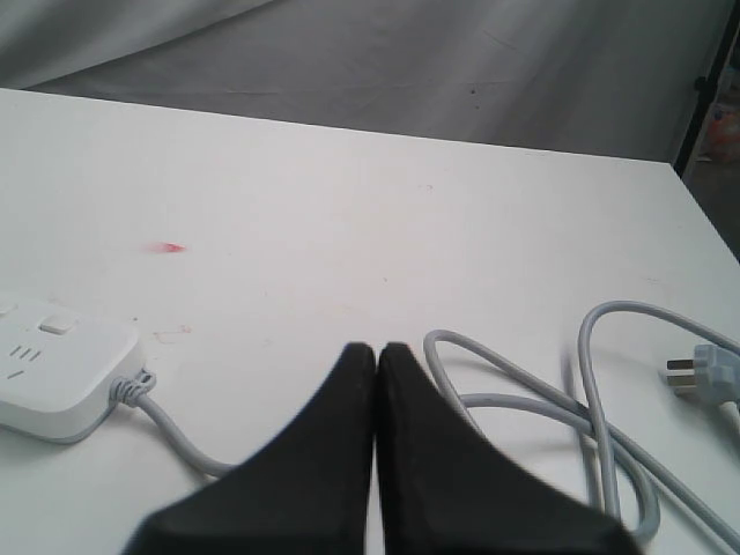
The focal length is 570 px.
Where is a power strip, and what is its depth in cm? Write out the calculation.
Position in the image: (63, 357)
Edges: (44, 439), (76, 314)
Size in the image = √((76 - 44)² + (439 - 314)²) = 129 px
Real size ≈ 7.4 cm
Depth = focal length · real size / size in the image = 570 · 7.4 / 129 = 32.7 cm
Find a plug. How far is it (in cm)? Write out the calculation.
Position in the image: (708, 376)
Edges: (703, 345), (703, 402)
Size in the image = 402 - 345 = 57 px
Real size ≈ 3.6 cm
Depth = focal length · real size / size in the image = 570 · 3.6 / 57 = 36.0 cm
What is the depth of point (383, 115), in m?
1.24
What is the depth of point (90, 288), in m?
0.41
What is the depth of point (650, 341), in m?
0.41
